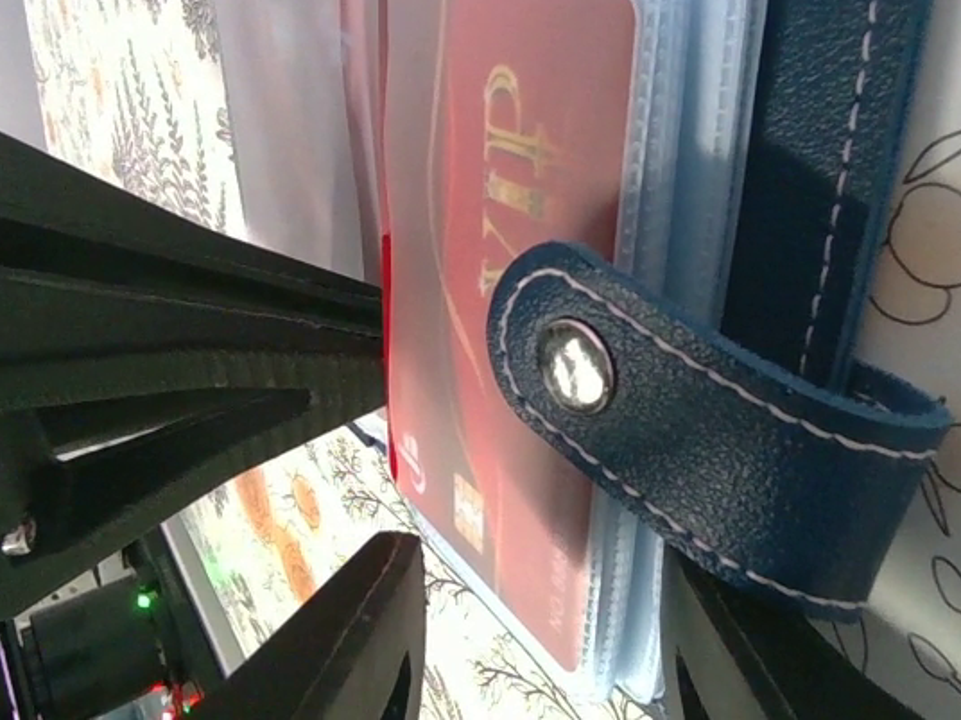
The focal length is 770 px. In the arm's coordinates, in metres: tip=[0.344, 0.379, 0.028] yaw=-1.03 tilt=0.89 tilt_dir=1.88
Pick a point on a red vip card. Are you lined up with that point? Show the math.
Red vip card: at (510, 56)
Spot straight below the gripper: (578, 557)
Error right in the image ≈ -0.010 m
Error up in the image ≈ 0.061 m
Image right, in the arm's axes = (cos(yaw), sin(yaw)) = (cos(-1.03), sin(-1.03)) = (0.515, -0.857)
Image up, in the arm's axes = (-sin(yaw), cos(yaw)) = (0.857, 0.515)
Move = error right × image right + error up × image up = -0.010 × (0.515, -0.857) + 0.061 × (0.857, 0.515) = (0.047, 0.040) m
Target = tip + move = (0.344, 0.379) + (0.047, 0.040) = (0.391, 0.419) m
Distance to move = √(0.047² + 0.040²) = 0.062 m
Lined up (within 0.02 m)? 0.062 ≥ 0.02, so no
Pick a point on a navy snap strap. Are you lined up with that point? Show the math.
Navy snap strap: at (764, 468)
Spot straight below the gripper: (578, 557)
Error right in the image ≈ 0.029 m
Error up in the image ≈ 0.026 m
Image right, in the arm's axes = (cos(yaw), sin(yaw)) = (cos(-1.03), sin(-1.03)) = (0.515, -0.857)
Image up, in the arm's axes = (-sin(yaw), cos(yaw)) = (0.857, 0.515)
Move = error right × image right + error up × image up = 0.029 × (0.515, -0.857) + 0.026 × (0.857, 0.515) = (0.037, -0.011) m
Target = tip + move = (0.344, 0.379) + (0.037, -0.011) = (0.381, 0.368) m
Distance to move = √(0.037² + (-0.011)²) = 0.039 m
Lined up (within 0.02 m)? 0.039 ≥ 0.02, so no
